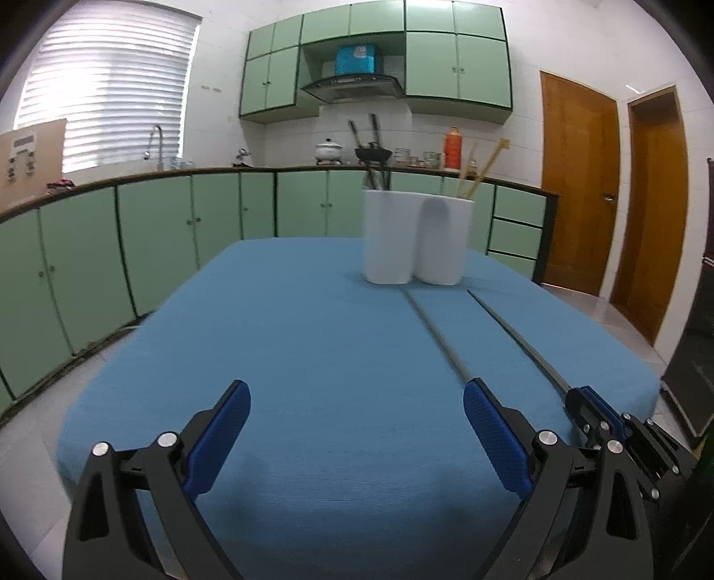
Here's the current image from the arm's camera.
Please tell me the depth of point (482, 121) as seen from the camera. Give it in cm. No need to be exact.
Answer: 175 centimetres.
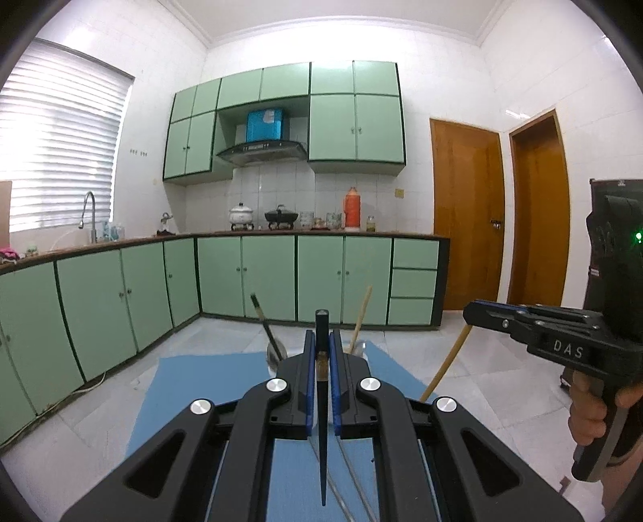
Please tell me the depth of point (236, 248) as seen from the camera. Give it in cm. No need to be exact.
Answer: 195 centimetres.
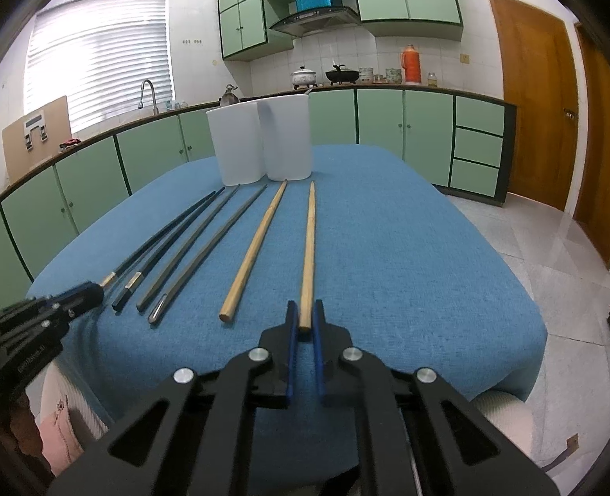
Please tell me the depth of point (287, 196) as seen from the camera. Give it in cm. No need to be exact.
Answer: 29 centimetres.
